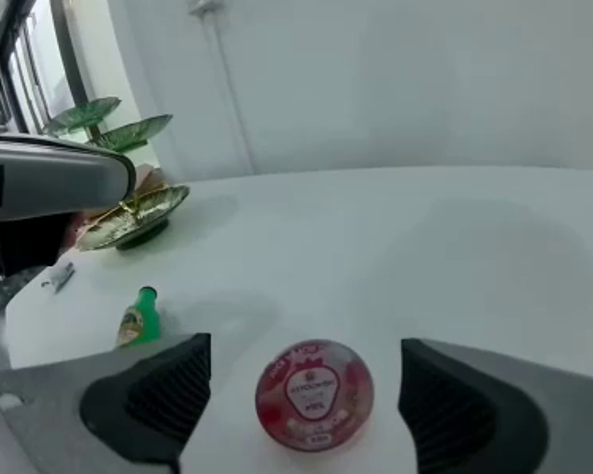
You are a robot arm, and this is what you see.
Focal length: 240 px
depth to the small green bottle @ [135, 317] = 19 cm.
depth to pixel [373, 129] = 51 cm.
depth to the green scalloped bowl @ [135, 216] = 42 cm.
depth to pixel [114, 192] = 10 cm.
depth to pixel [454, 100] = 42 cm.
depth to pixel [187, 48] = 53 cm.
